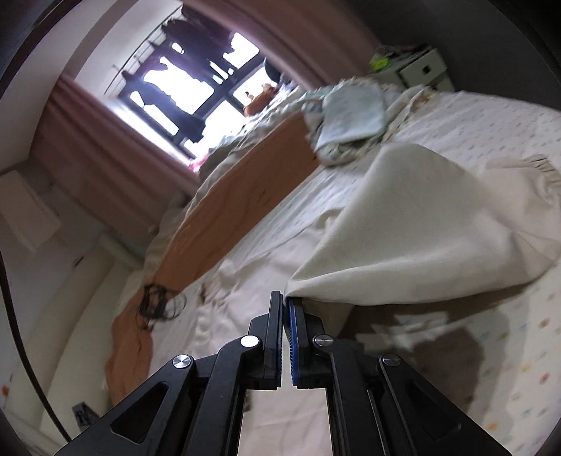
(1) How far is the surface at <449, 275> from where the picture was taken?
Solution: 9.7 cm
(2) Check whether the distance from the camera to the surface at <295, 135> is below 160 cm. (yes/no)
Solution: yes
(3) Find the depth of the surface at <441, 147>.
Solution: 26.5 cm
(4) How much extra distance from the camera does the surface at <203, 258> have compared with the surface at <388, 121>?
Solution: 31.9 cm
